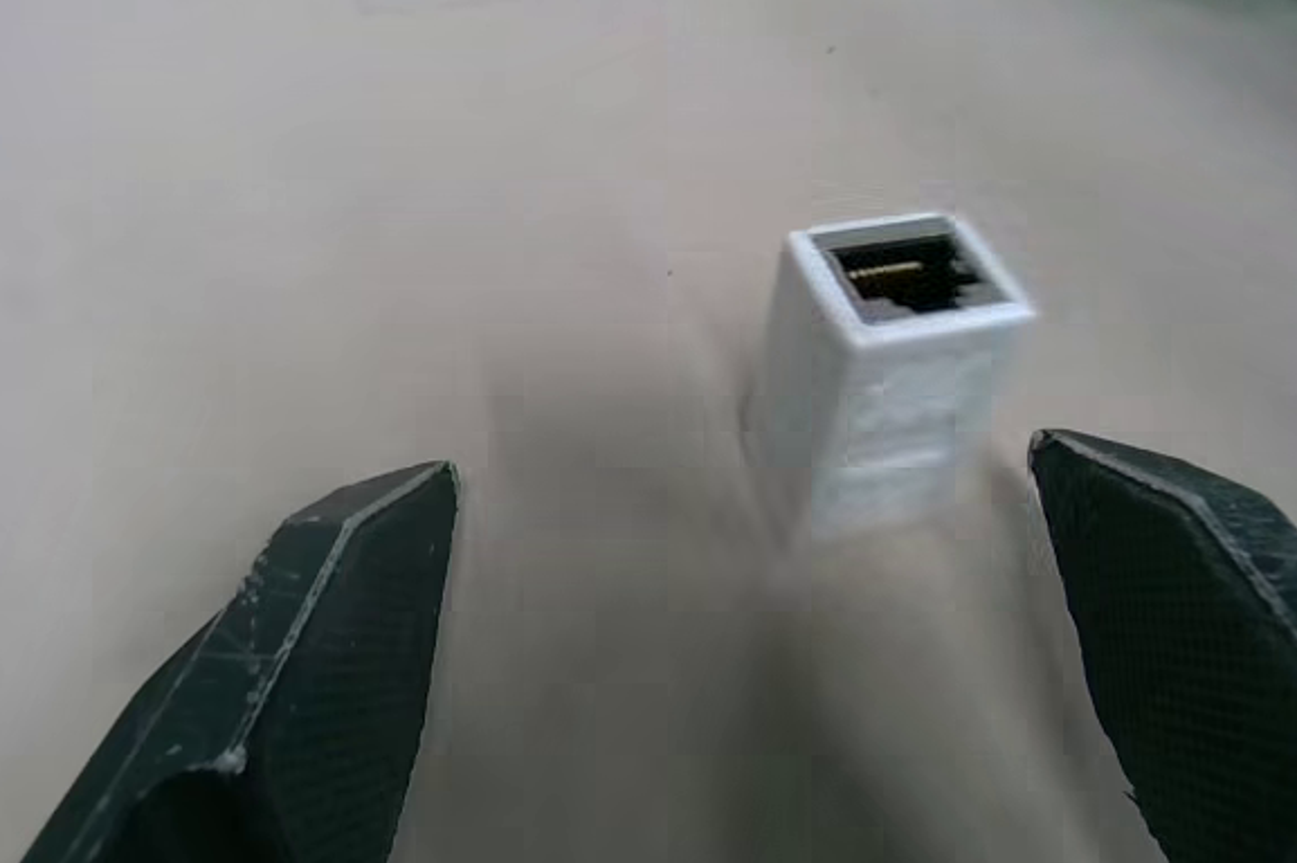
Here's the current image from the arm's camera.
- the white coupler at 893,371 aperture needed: 26 mm.
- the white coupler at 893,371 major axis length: 39 mm.
